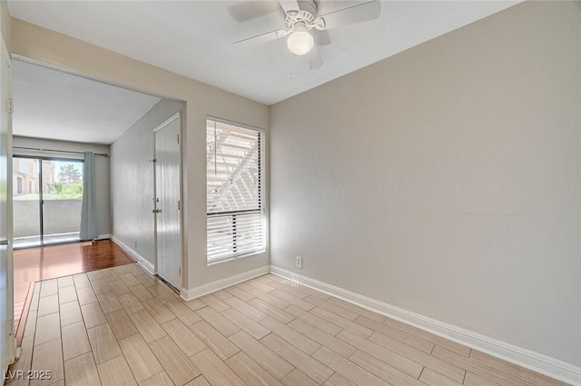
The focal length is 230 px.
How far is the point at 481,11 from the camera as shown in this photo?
168 centimetres

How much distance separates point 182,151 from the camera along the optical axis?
2.73 meters

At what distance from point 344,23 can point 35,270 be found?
5477mm

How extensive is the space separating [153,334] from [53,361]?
645mm

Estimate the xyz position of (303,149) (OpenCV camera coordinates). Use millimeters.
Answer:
(173, -571, 3016)

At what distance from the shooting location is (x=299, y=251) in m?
3.08

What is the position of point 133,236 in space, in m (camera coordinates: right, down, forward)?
(-3.08, 0.86, 4.52)

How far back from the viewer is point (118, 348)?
184cm

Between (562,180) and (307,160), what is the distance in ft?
7.12

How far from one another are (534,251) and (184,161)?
3221 mm

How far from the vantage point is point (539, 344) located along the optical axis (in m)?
1.57

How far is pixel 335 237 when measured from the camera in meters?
2.70

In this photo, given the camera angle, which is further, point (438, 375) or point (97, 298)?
point (97, 298)

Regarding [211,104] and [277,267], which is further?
[277,267]

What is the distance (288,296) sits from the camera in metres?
2.71

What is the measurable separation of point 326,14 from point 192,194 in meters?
2.17

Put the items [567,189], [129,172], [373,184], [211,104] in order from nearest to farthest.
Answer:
[567,189] < [373,184] < [211,104] < [129,172]

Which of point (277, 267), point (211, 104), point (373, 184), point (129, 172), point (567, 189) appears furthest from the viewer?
point (129, 172)

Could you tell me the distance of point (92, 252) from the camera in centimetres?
489

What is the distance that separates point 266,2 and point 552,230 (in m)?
2.45

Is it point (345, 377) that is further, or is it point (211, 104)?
point (211, 104)

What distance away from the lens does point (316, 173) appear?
2879mm

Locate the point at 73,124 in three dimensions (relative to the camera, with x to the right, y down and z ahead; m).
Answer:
(-4.20, -1.32, 4.45)
